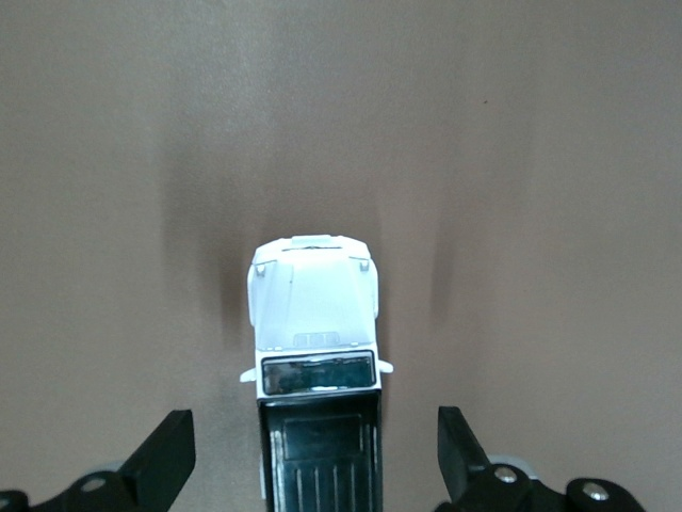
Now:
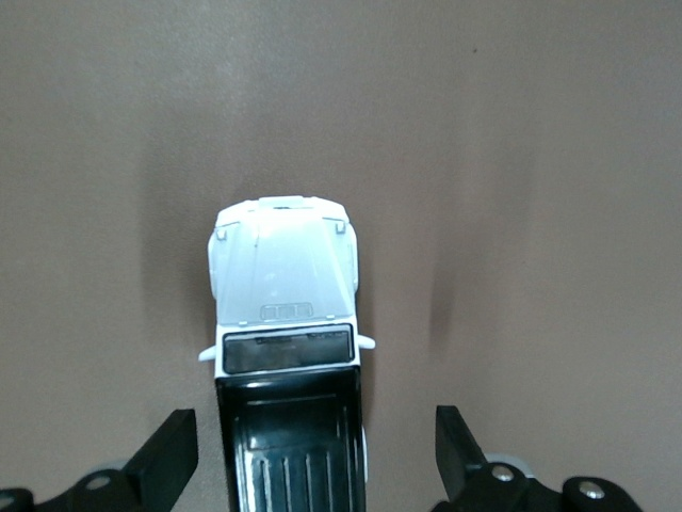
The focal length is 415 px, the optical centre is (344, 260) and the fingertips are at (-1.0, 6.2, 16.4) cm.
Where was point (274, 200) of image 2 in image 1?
[305, 238]
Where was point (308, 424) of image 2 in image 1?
[336, 440]
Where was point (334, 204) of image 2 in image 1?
[358, 243]
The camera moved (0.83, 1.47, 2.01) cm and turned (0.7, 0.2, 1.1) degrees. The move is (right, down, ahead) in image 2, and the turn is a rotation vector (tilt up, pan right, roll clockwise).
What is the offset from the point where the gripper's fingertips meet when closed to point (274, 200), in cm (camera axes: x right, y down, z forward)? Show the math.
Same point in image 1: (305, 238)
Lens distortion: small
Corrected for the turn = (305, 238) rotated by (-0.7, -0.2, -1.1) degrees = (303, 244)
Shift in y = 244 - 200 = 44 px
Pixels from centre = 244 - 260 = -16 px
Depth = (focal length × move down - pixels from centre × move ahead) / shift = (415 × 1.47 - (-16) × 2.01) / 44 = (610.05 - (-32.16)) / 44 = 642.21 / 44 = 14.6 cm
Right of the camera = (x - centre x) × depth / focal length = (274 - 344) × 14.6 / 415 = -2.5 cm
Down from the camera = (y - centre y) × depth / focal length = (200 - 260) × 14.6 / 415 = -2.1 cm
From the fingertips = (right, down, depth) - fingertips = (-2.5, -2.1, 14.6) - (-1.0, 6.2, 16.4) = (-1.5, -8.3, -1.8) cm
Between the fingers? no
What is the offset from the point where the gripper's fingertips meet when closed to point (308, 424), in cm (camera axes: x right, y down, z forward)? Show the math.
Same point in image 1: (336, 440)
Lens distortion: small
Corrected for the turn = (336, 440) rotated by (-0.7, -0.2, -1.1) degrees = (338, 446)
Shift in x = 338 - 308 = 30 px
Pixels from centre = 338 - 344 = -6 px
Depth = (focal length × move right - pixels from centre × move ahead) / shift = (415 × 0.83 - (-6) × 2.01) / 30 = (344.45 - (-12.06)) / 30 = 356.51 / 30 = 11.9 cm
Right of the camera = (x - centre x) × depth / focal length = (308 - 344) × 11.9 / 415 = -1.0 cm
Down from the camera = (y - centre y) × depth / focal length = (424 - 260) × 11.9 / 415 = 4.7 cm
From the fingertips = (right, down, depth) - fingertips = (-1.0, 4.7, 11.9) - (-1.0, 6.2, 16.4) = (0.0, -1.5, -4.5) cm
Between the fingers? no
